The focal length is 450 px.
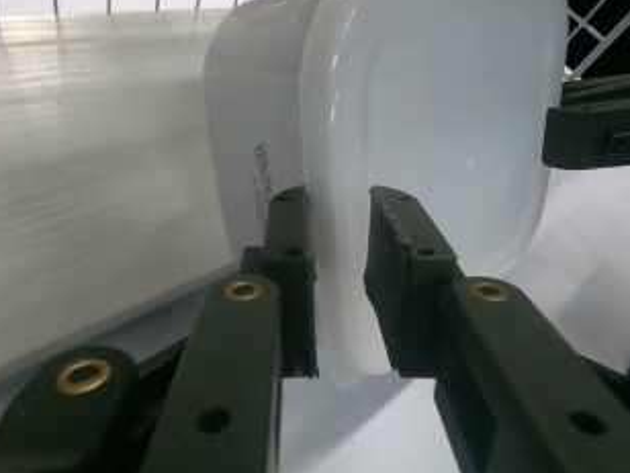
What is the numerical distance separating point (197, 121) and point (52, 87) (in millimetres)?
60

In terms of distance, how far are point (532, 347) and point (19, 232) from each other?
0.498 ft

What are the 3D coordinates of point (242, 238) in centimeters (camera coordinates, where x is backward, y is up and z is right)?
(-15.9, -0.1, -2.6)

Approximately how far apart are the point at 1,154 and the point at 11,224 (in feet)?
0.10

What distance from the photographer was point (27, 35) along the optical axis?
195 millimetres

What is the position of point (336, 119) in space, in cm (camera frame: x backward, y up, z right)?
(-10.1, 2.6, 0.5)

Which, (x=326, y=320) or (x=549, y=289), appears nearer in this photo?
(x=326, y=320)

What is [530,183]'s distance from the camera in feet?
0.60

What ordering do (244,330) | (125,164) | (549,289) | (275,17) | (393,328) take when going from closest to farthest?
(244,330), (393,328), (275,17), (125,164), (549,289)

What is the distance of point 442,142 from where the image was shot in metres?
0.15

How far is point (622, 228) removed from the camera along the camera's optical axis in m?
0.32

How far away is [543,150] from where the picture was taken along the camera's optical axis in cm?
17.8

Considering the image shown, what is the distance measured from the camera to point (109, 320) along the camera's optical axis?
0.14 m

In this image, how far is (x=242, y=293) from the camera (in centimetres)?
7.4

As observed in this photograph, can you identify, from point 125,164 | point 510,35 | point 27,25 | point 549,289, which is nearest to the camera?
point 510,35

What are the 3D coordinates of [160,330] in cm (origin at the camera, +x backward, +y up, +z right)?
(-15.8, -3.4, -5.5)

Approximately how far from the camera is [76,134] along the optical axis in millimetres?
173

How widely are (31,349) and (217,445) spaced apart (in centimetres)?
10.7

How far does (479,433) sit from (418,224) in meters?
0.04

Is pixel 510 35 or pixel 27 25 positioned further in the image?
pixel 27 25

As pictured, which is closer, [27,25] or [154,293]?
[154,293]

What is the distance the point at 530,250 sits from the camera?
267 mm

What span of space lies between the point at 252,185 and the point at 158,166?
0.06 metres
